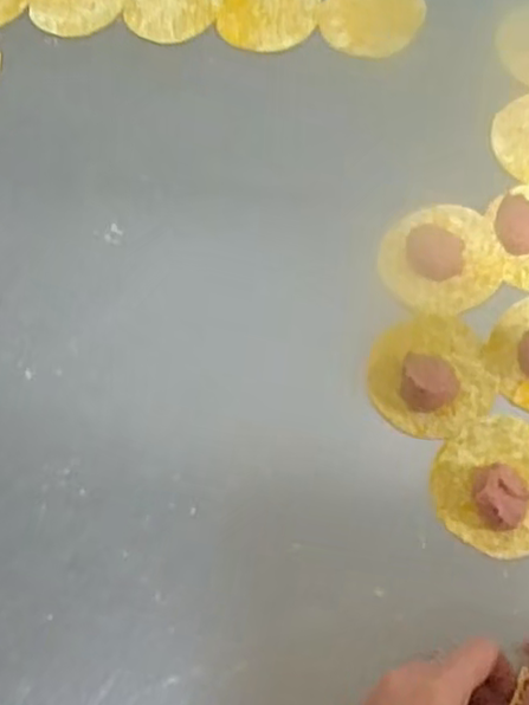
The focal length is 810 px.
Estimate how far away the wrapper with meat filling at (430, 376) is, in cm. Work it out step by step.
Endpoints: (365, 381), (494, 382)
Real span: about 8.2 cm
Apparent span = sqrt((494 - 365)^2 + (382 - 381)^2) = 129 px
Distance from the camera = focal length * real span / apparent span = 810 * 8.2 / 129 = 51.5 cm
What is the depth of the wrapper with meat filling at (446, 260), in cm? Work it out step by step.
Endpoints: (377, 262), (501, 262)
Real span: about 8.4 cm
Apparent span = 501 - 377 = 124 px
Distance from the camera = focal length * real span / apparent span = 810 * 8.4 / 124 = 54.9 cm
